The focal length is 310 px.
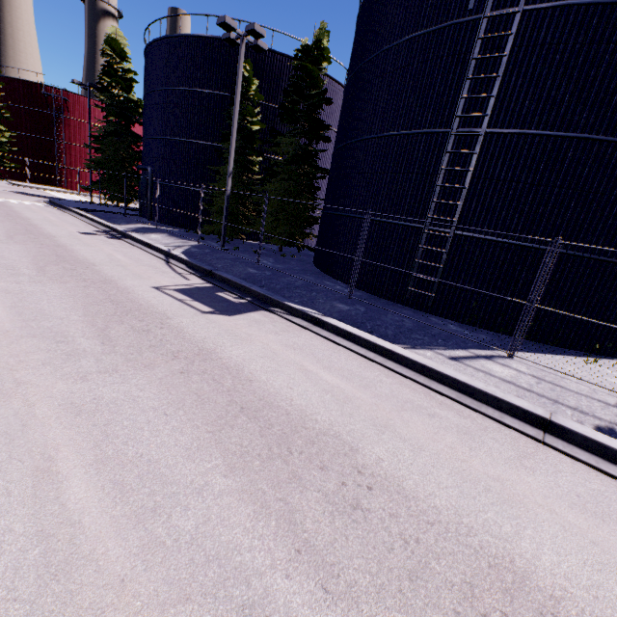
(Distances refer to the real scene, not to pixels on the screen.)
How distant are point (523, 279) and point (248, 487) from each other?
10.4 m

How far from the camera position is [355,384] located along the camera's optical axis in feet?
18.3

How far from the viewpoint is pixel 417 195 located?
36.2 feet

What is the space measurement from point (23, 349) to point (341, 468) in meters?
5.08

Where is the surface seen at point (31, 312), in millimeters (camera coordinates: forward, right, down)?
(5977, -5370, 84)

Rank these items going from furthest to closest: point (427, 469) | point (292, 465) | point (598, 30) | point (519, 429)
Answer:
1. point (598, 30)
2. point (519, 429)
3. point (427, 469)
4. point (292, 465)

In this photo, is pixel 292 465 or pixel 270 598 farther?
pixel 292 465

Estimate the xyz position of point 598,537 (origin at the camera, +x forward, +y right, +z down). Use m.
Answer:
(3.34, 3.13, 2.48)

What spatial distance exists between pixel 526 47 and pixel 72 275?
14326mm

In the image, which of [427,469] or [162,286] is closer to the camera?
[427,469]

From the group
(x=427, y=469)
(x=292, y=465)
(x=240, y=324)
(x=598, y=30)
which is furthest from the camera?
(x=598, y=30)

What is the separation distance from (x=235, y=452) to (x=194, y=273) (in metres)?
8.62

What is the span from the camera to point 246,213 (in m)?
20.5

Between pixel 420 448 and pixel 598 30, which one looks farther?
pixel 598 30

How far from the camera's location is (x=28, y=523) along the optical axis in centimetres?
248

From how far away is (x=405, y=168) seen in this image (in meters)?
11.3

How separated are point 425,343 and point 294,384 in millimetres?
4717

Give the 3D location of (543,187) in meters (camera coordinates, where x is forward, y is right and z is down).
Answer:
(9.18, 6.99, -3.60)

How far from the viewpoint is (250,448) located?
366cm

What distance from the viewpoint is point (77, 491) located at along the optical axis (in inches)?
110

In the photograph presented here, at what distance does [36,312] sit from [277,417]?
5.36 metres

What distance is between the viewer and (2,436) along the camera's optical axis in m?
3.21

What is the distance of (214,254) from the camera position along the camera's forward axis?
15.2m
